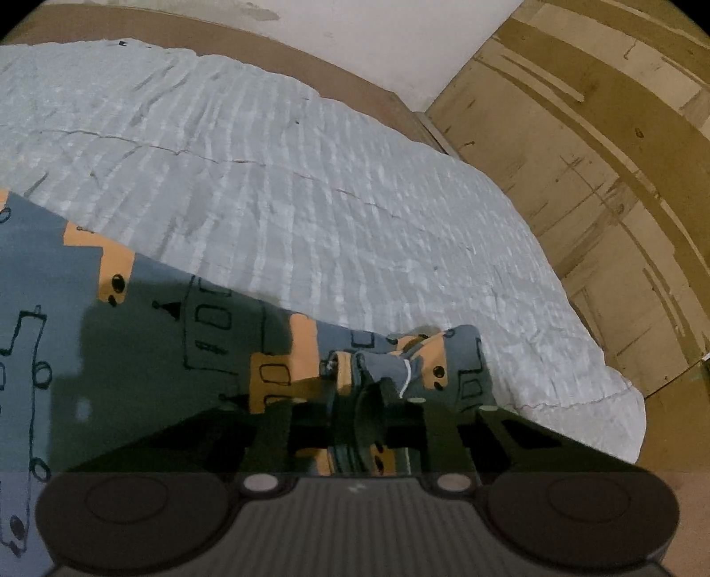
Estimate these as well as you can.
the spot at x=391, y=227–the spot at x=289, y=429 distance (mm):
256
distance from the spot at x=250, y=269 to the spot at x=189, y=123 (mm):
181
the spot at x=601, y=183 distance to camera (mm):
624
lens-to-spot at x=278, y=177 distance (mm):
257
